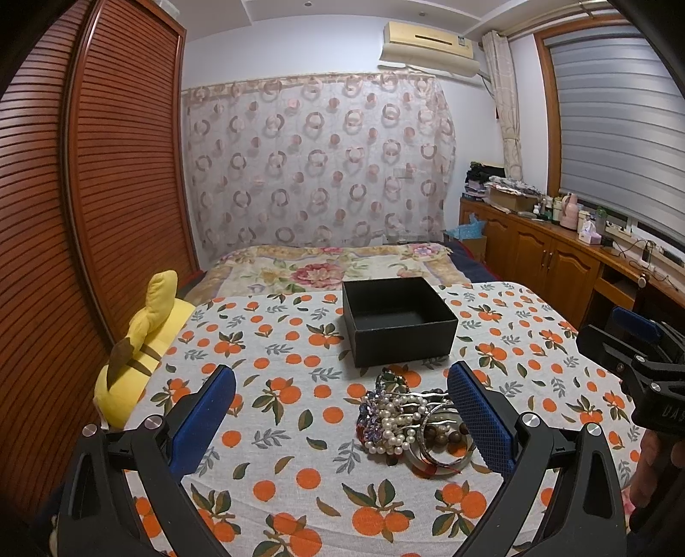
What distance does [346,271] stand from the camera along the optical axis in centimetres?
129.4

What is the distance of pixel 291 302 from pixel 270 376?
180 millimetres

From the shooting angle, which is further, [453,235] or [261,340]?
[453,235]

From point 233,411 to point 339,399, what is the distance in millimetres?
118

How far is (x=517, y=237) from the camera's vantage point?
1494 millimetres

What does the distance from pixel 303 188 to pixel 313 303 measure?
5.979ft

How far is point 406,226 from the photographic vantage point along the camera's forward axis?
2.24 metres

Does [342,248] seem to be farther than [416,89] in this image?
No

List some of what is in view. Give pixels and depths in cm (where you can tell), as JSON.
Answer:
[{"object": "orange-print tablecloth", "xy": [300, 429], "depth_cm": 23.4}, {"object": "empty black box", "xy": [398, 319]}]

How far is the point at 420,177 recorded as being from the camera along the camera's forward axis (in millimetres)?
2048

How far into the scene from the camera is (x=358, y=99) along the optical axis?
1736 millimetres

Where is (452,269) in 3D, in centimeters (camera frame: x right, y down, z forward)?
(56.9, -11.5, 128.0)

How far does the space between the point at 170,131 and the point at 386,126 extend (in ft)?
5.41

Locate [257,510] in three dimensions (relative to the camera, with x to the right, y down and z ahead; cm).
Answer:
(-6.9, 17.9, 15.1)

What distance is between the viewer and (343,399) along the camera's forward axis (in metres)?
0.27

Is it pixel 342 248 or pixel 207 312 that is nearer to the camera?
pixel 207 312

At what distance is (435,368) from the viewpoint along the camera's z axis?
11.97 inches

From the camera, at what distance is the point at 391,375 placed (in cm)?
29.0
